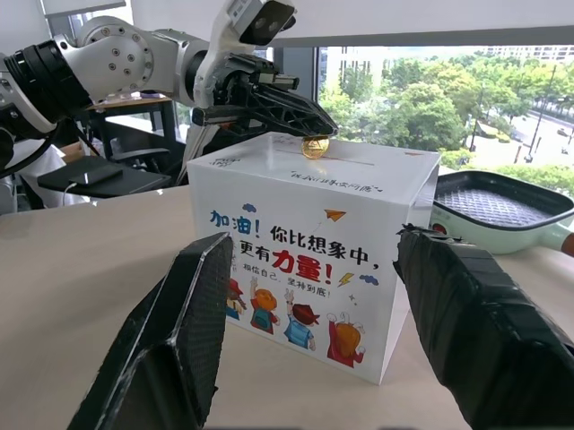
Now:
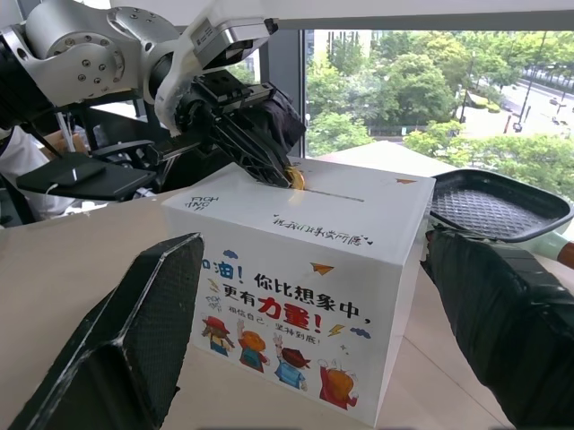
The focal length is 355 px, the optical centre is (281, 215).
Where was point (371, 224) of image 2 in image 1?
[382, 179]
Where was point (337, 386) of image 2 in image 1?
[345, 341]
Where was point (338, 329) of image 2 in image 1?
[348, 278]
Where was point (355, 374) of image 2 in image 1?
[362, 325]
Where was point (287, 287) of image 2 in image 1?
[301, 237]
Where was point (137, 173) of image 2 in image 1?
[153, 176]
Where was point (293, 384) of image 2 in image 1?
[302, 344]
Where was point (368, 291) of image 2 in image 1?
[378, 234]
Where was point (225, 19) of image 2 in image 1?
out of view
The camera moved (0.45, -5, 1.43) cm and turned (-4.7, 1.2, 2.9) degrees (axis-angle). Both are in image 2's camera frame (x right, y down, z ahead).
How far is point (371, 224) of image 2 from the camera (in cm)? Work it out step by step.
Match in image 1: (382, 179)
Lens distortion: small
Without the rotation = (382, 179) rotated by (4.7, -1.2, -2.9) degrees = (373, 145)
Shift in y = 145 − 224 = -79 px
Pixels from centre = 145 − 215 = -70 px
Depth = (focal length × move down − pixels from centre × move ahead) / shift = (355 × (-5) − (-70) × 1.43) / (-79) = (-1775 − (-100.1)) / (-79) = -1674.9 / (-79) = 21.2 cm
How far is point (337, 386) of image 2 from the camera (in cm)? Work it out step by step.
Match in image 1: (345, 341)
Lens distortion: small
Without the rotation = (345, 341) rotated by (4.7, -1.2, -2.9) degrees = (341, 306)
Shift in y = 306 − 386 = -80 px
Pixels from centre = 306 − 215 = 91 px
Depth = (focal length × move down − pixels from centre × move ahead) / shift = (355 × (-5) − 91 × 1.43) / (-80) = (-1775 − 130.13) / (-80) = -1905.13 / (-80) = 23.8 cm
